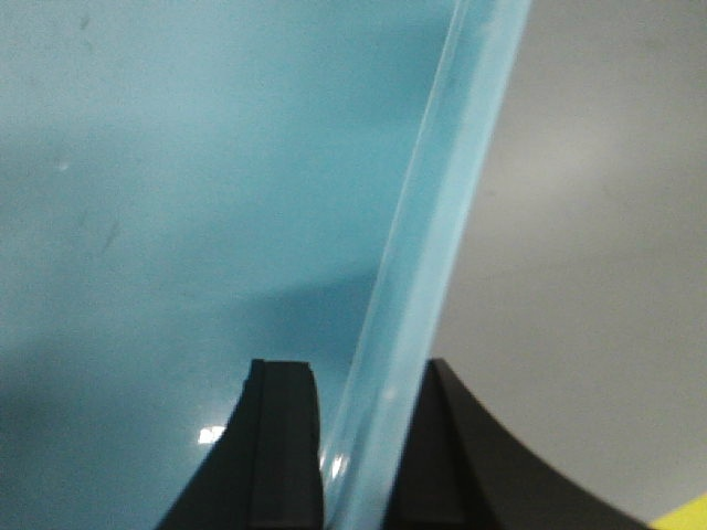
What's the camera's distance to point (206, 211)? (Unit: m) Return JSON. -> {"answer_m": 0.185}
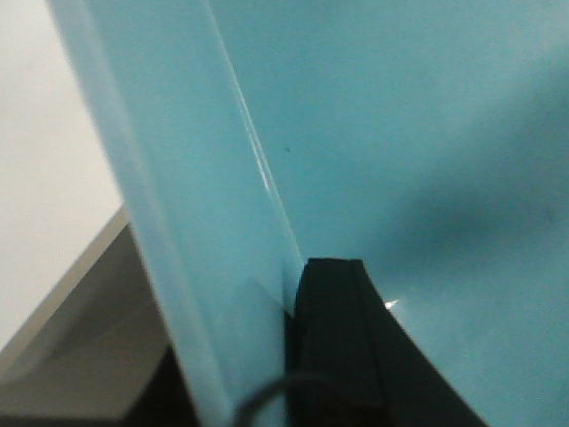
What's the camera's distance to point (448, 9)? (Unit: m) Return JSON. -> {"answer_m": 0.146}
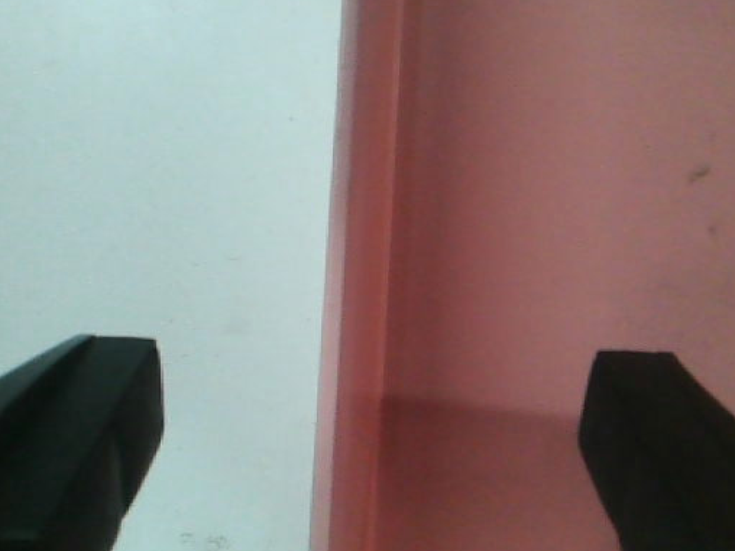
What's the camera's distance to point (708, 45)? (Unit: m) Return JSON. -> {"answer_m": 0.248}
